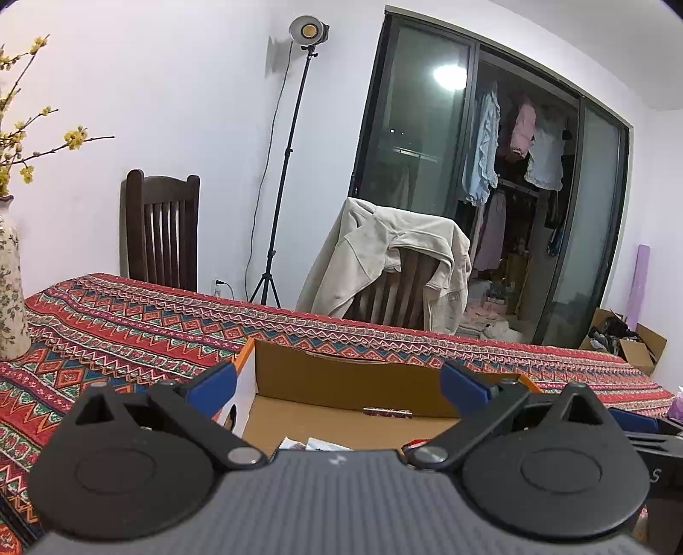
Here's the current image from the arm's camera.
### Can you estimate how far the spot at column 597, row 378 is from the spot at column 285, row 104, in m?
1.79 metres

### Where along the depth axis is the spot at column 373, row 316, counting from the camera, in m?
Estimated at 1.21 metres.

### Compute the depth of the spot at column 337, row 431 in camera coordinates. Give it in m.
0.31 metres from the camera.

